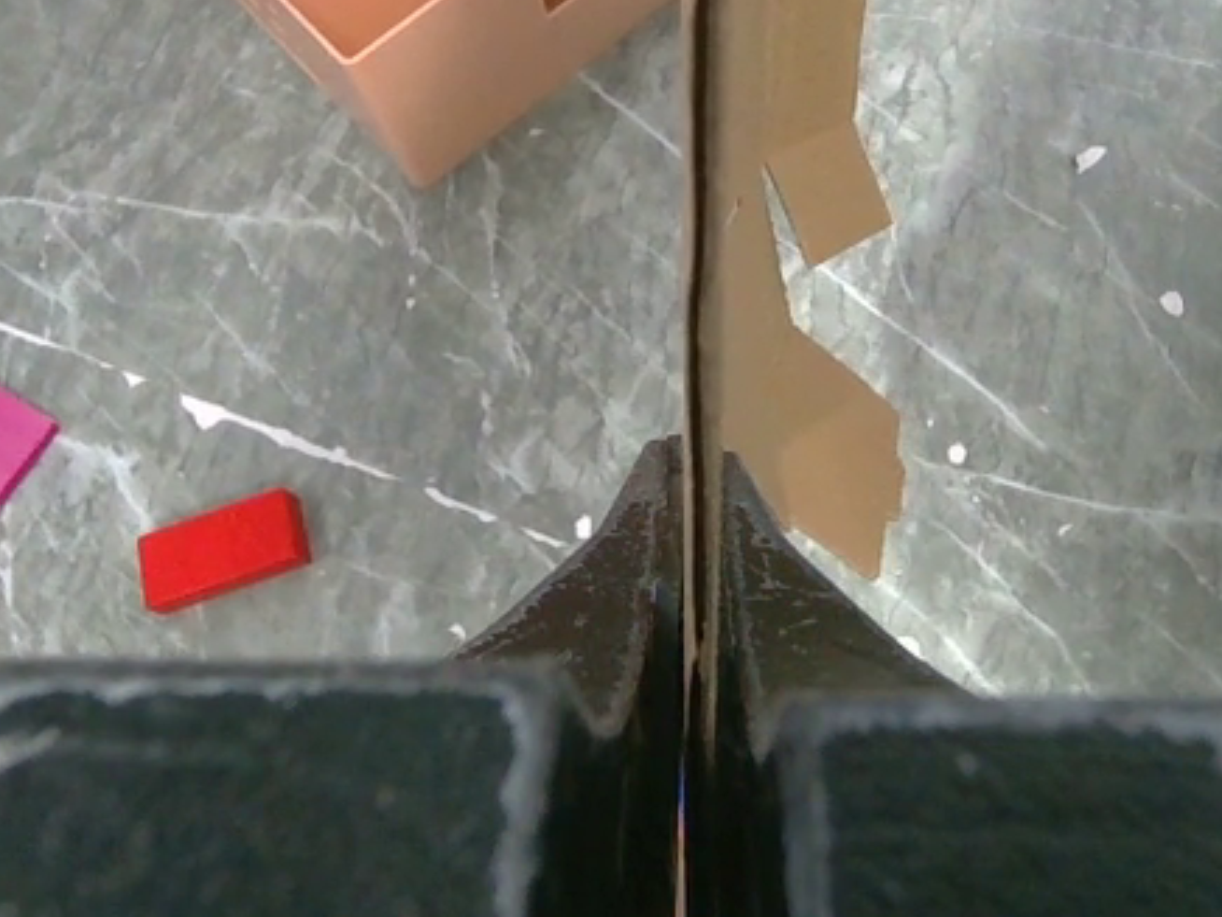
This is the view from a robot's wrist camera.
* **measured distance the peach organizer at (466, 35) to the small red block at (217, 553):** 9 in.
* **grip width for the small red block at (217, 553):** 1 in.
